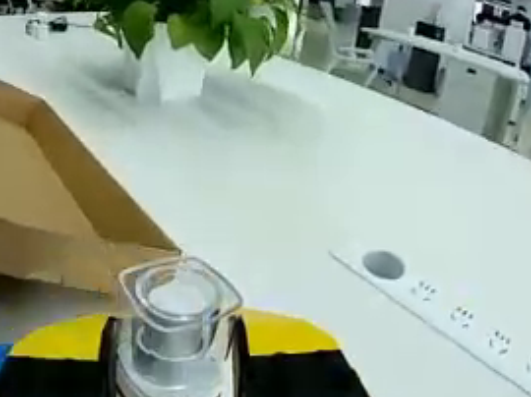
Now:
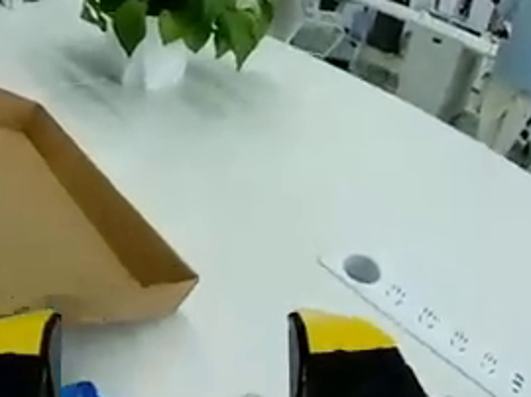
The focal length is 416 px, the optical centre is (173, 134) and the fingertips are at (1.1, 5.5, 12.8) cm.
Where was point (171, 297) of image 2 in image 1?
[144, 263]
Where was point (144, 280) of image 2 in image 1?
[110, 239]
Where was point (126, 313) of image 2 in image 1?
[93, 278]
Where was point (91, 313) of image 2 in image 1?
[46, 270]
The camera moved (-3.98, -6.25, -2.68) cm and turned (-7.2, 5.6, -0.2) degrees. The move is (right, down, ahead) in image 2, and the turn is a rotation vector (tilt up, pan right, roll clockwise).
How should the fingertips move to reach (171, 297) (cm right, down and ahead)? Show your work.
Same point in image 1: (144, 263)
Lens distortion: small
Without the rotation = (144, 263) rotated by (7.2, -5.6, 0.2) degrees = (104, 208)
Shift in y = 208 - 297 = -89 px
Pixels from centre = 208 - 134 = 74 px
Depth = (focal length × move down - pixels from centre × move ahead) / shift = (416 × (-6.25) - 74 × (-2.68)) / (-89) = (-2600 - (-198.32)) / (-89) = -2401.68 / (-89) = 27.0 cm
Right of the camera ≈ -0.1 cm
Down from the camera ≈ 11.2 cm
Offset = (right, down, depth) - fingertips = (-0.1, 11.2, 27.0) - (1.1, 5.5, 12.8) = (-1.2, 5.7, 14.2) cm
Is that point where the fingertips would close? no
